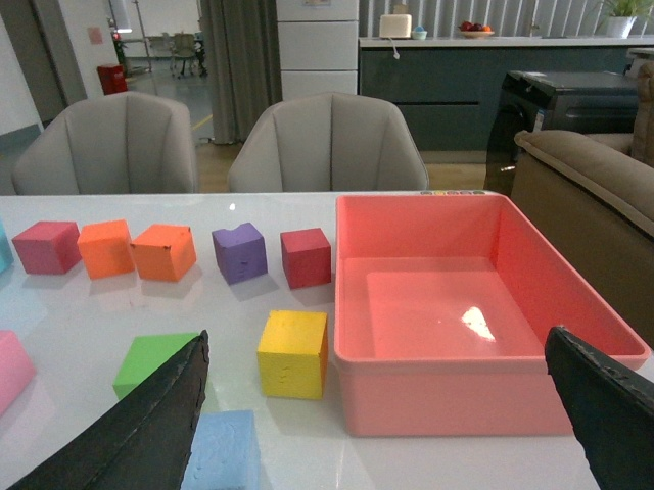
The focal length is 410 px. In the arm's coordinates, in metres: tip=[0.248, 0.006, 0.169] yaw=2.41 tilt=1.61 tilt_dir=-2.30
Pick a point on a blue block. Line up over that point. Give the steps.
Blue block: at (226, 456)
Where the gripper would land: below the image
Gap right in the image: about -0.087 m
Gap up in the image: about 0.107 m
Image right, in the arm's axes = (cos(yaw), sin(yaw)) = (cos(2.41), sin(2.41)) = (-0.744, 0.668)
Image up, in the arm's axes = (-sin(yaw), cos(yaw)) = (-0.668, -0.744)
Move = gap right * image right + gap up * image up = -0.087 * (-0.744, 0.668) + 0.107 * (-0.668, -0.744) = (-0.007, -0.138) m
New position = tip + move = (0.248, 0.006) + (-0.007, -0.138) = (0.241, -0.132) m
Distance to move = sqrt((-0.007)^2 + (-0.138)^2) = 0.138 m
Lined up before moving (within 0.02 m)? 0.138 >= 0.02, so no
